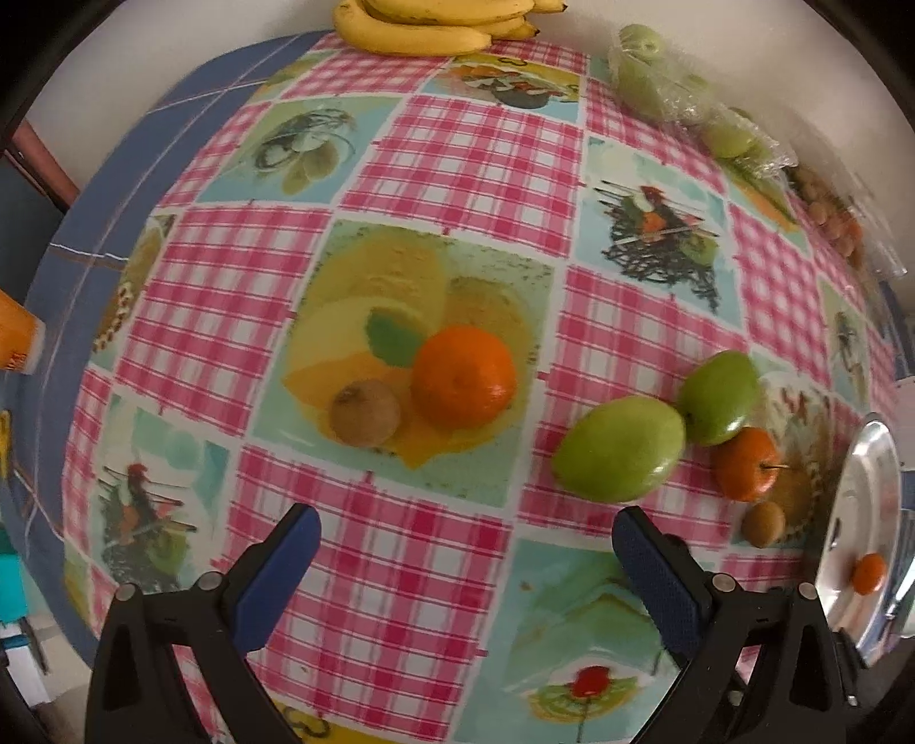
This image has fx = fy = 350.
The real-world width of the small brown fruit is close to 2.7 cm.
